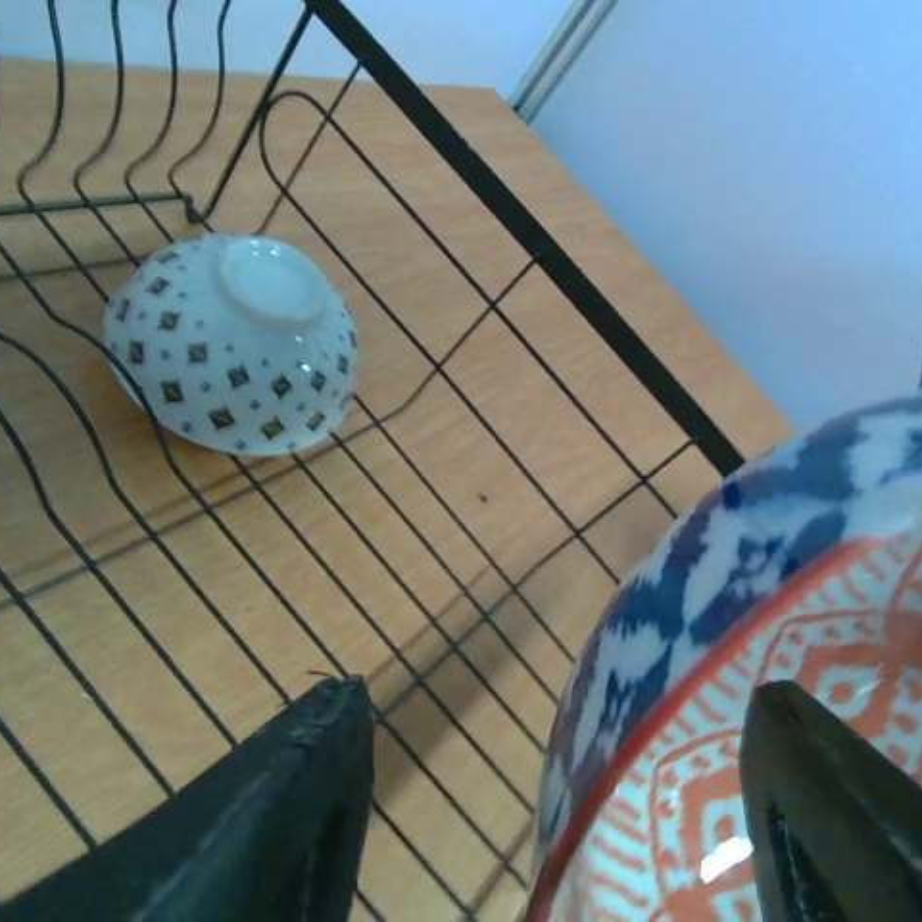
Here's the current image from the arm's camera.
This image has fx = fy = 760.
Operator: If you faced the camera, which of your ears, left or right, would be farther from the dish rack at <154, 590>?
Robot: Left
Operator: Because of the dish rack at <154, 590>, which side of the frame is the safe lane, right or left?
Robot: Right
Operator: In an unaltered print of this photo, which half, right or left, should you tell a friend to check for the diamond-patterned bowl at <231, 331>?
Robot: Left
